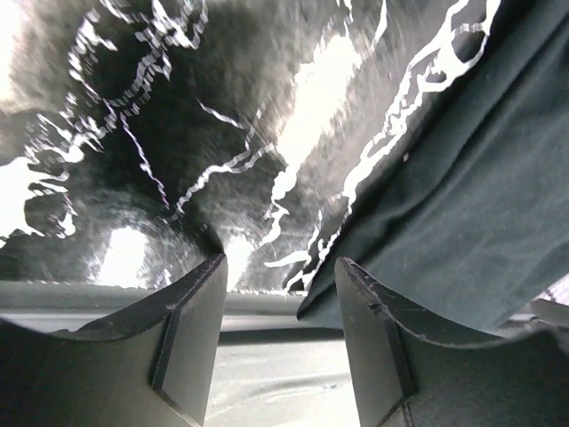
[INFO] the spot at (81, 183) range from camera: 0.106 m
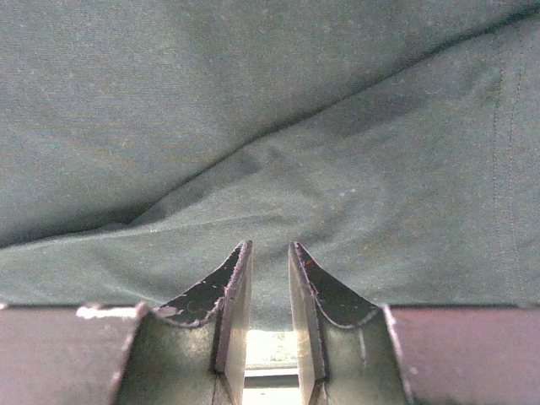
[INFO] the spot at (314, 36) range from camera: 0.151 m
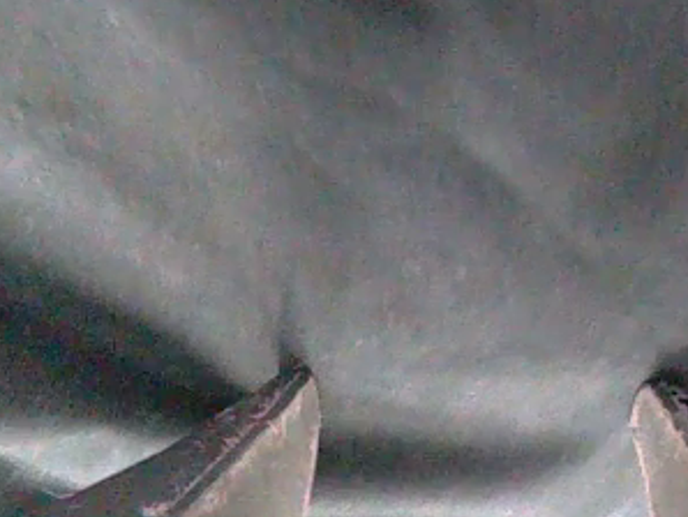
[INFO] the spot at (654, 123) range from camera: 0.111 m
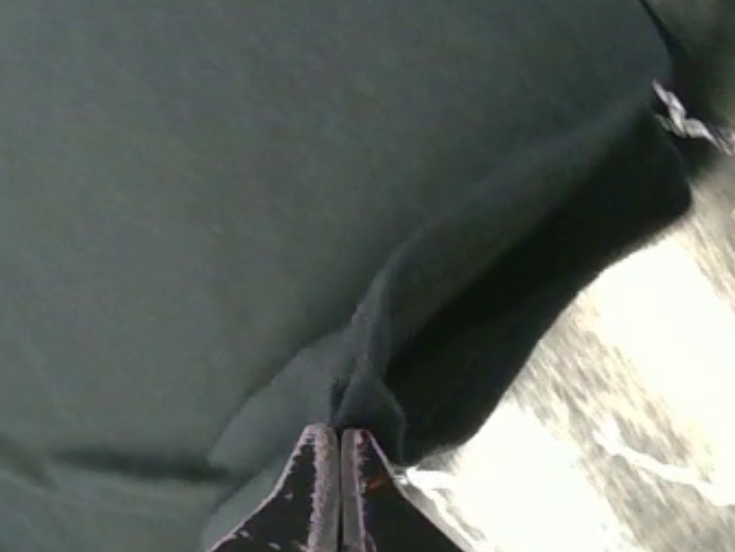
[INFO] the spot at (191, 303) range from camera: 0.376 m
